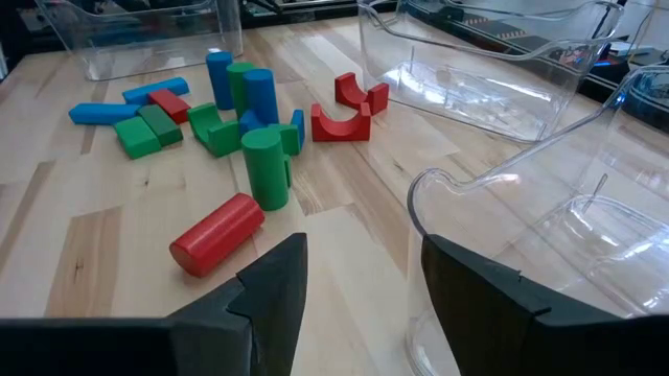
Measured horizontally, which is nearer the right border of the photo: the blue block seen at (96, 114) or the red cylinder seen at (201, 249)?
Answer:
the red cylinder
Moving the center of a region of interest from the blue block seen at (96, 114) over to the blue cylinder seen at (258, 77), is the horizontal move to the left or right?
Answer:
right
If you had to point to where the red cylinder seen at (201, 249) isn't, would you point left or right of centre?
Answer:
right
